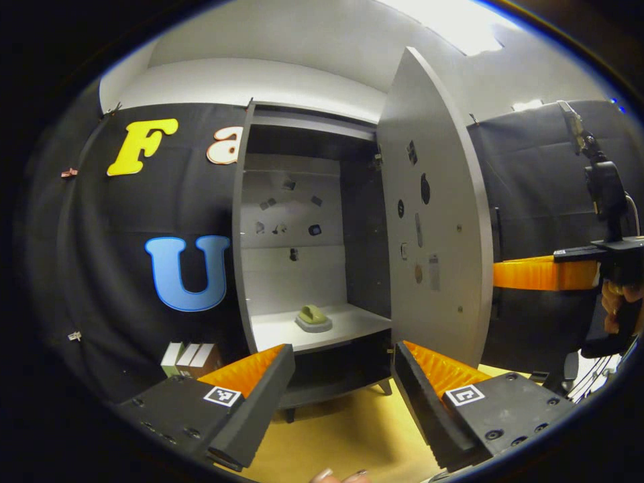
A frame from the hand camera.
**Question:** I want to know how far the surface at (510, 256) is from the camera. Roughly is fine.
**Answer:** 767 mm

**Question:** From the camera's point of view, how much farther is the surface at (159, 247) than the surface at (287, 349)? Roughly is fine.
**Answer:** 454 mm

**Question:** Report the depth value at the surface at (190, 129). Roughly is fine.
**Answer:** 643 mm

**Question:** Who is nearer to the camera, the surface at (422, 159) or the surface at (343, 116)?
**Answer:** The surface at (422, 159)

